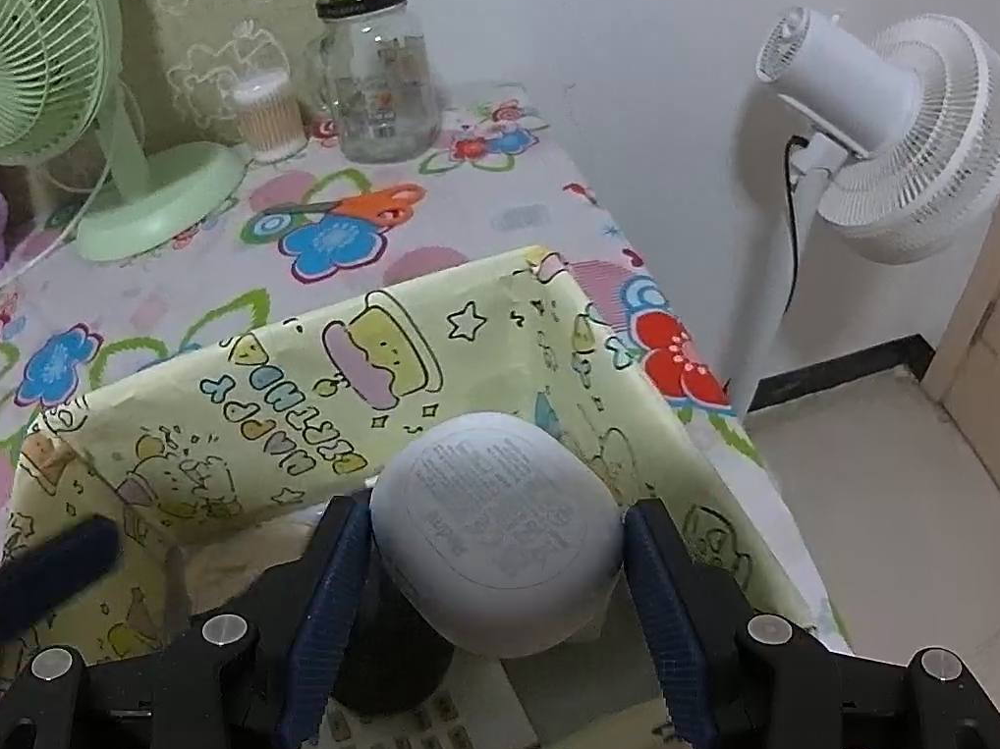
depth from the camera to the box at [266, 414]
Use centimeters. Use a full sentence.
In this image, the depth of the box at [266, 414] is roughly 19.6 cm.
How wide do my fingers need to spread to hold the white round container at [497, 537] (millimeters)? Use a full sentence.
To fit around the white round container at [497, 537], the fingers should spread 44 mm.
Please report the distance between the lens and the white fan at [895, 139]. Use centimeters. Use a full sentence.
In this image, the depth of the white fan at [895, 139] is roughly 46.6 cm.
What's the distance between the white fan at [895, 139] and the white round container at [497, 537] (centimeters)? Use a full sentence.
The distance separating the white fan at [895, 139] and the white round container at [497, 537] is roughly 58.1 cm.
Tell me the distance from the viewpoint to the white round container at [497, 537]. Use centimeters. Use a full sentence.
Relative to the camera, the white round container at [497, 537] sits at a depth of 11.0 cm.
